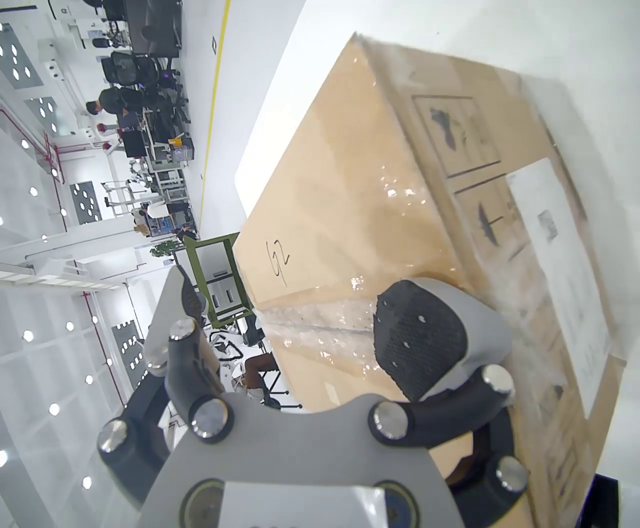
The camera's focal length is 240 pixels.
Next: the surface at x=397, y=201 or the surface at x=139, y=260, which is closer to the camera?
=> The surface at x=397, y=201.
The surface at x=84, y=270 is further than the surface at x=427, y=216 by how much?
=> 534 centimeters.
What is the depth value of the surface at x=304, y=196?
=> 15 centimeters.
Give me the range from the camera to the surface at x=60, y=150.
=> 502 centimeters.
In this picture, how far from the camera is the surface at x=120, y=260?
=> 577 centimeters.
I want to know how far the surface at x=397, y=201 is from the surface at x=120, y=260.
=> 739 centimeters.
